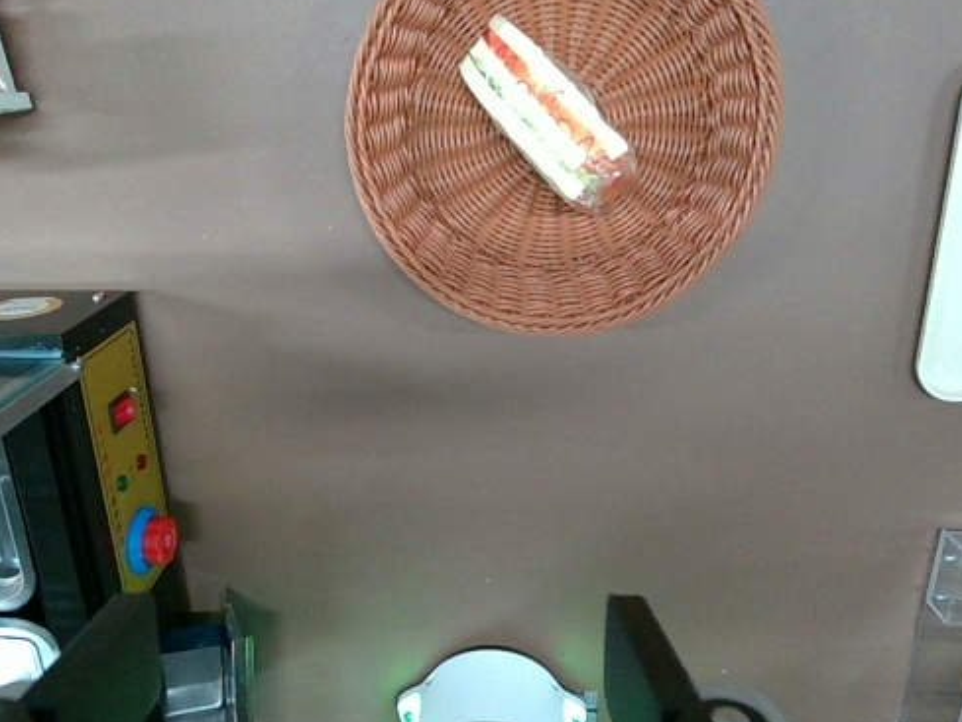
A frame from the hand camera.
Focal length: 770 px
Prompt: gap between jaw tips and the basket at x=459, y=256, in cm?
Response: 44.3 cm.

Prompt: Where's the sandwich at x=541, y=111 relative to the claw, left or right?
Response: Right.

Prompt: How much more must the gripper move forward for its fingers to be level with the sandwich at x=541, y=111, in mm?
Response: 344 mm.

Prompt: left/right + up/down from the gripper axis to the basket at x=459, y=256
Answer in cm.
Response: Right by 2.6 cm, up by 6.2 cm.

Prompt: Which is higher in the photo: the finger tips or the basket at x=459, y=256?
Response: The basket at x=459, y=256.

